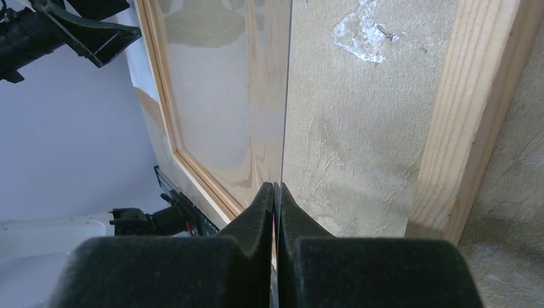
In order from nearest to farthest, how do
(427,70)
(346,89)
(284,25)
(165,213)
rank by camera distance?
1. (427,70)
2. (346,89)
3. (284,25)
4. (165,213)

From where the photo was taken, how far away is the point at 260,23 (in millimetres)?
196

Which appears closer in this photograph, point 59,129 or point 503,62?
point 503,62

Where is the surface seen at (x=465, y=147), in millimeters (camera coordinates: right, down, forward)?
(65, -4, 96)

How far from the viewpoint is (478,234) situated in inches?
4.43

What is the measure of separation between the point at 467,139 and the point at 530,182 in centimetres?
2.5

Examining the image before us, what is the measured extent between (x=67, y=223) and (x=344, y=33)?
1.862ft

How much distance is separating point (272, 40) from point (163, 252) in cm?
18.2

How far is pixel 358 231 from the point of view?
17.2 cm

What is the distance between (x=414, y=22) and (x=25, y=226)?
0.612 meters

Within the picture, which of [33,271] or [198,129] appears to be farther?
[33,271]

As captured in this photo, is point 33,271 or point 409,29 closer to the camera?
point 409,29

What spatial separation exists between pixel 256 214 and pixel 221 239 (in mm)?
63

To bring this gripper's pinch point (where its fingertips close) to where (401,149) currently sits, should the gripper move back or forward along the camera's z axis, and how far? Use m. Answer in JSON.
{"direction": "back", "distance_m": 0.019}

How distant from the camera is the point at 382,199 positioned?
5.88 inches

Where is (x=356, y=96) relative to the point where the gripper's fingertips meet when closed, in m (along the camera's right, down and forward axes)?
(0.042, -0.047, -0.008)

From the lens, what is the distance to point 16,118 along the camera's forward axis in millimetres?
646

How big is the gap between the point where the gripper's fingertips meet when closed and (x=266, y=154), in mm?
101

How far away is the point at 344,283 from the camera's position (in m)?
0.031

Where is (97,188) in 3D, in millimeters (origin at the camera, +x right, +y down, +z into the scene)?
(-502, 83, 773)

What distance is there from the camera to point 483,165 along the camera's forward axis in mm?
103

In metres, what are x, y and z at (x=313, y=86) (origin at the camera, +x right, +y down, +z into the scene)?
(0.021, -0.043, 0.166)

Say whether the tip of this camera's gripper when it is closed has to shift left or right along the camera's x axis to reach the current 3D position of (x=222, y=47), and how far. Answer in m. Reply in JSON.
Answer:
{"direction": "left", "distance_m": 0.048}

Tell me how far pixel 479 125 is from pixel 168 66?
40.4 centimetres

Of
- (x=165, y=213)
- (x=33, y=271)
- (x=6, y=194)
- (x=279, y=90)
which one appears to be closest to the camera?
(x=279, y=90)

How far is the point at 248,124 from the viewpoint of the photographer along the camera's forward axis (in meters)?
0.260

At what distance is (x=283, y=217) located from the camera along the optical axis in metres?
0.094
